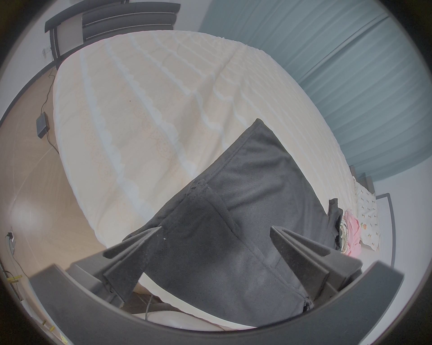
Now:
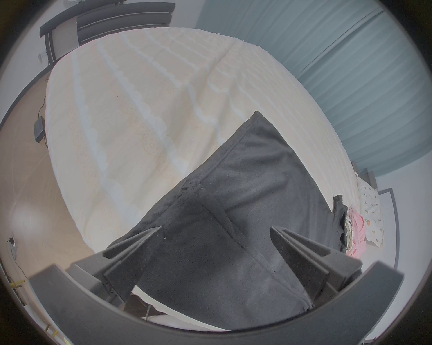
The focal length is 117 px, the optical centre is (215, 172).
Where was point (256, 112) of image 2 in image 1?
[257, 119]
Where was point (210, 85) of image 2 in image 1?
[215, 92]
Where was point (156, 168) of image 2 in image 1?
[168, 169]
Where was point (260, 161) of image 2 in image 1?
[260, 165]
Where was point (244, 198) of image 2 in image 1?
[245, 198]
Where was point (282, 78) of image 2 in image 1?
[283, 84]
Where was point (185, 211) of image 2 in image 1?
[193, 208]
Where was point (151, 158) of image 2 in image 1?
[164, 160]
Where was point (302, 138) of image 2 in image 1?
[300, 143]
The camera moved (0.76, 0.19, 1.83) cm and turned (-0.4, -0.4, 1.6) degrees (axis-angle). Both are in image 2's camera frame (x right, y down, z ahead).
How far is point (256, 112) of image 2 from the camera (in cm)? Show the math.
Same point in image 1: (257, 119)
Lens distortion: too large to triangulate
Depth by eye ~ 21.0 cm
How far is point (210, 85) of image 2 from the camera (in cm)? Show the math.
Same point in image 1: (215, 92)
Lens distortion: too large to triangulate
Depth by eye ~ 20.0 cm
